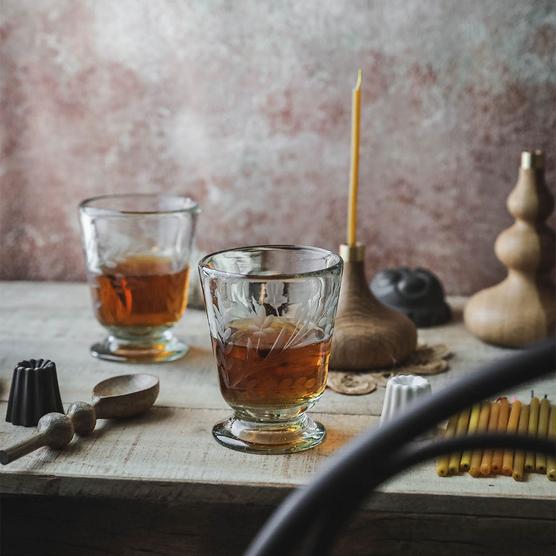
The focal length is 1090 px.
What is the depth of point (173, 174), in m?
0.883
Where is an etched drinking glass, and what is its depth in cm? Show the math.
Location: (272, 342)
Endpoints: (270, 452), (272, 247)
Apparent size = √((272 - 270)² + (452 - 247)²) = 205 px
Actual size ≈ 10.9 cm
Depth = focal length · actual size / apparent size = 1090 · 10.9 / 205 = 58.0 cm
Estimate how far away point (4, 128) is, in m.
0.882
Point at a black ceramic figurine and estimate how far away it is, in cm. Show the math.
Location: (412, 294)
Endpoints: (376, 275), (450, 314)
Apparent size = √((450 - 376)² + (314 - 275)²) = 84 px
Actual size ≈ 6.0 cm
Depth = focal length · actual size / apparent size = 1090 · 6.0 / 84 = 77.9 cm
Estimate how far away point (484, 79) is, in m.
0.827
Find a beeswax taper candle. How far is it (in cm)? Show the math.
Location: (354, 164)
Endpoints: (351, 246), (359, 71)
Apparent size = √((359 - 351)² + (246 - 71)²) = 175 px
Actual size ≈ 10.8 cm
Depth = focal length · actual size / apparent size = 1090 · 10.8 / 175 = 67.3 cm
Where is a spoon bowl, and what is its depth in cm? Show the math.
Location: (124, 395)
Endpoints: (93, 405), (159, 385)
Apparent size = √((159 - 93)² + (405 - 385)²) = 69 px
Actual size ≈ 3.9 cm
Depth = focal length · actual size / apparent size = 1090 · 3.9 / 69 = 61.6 cm
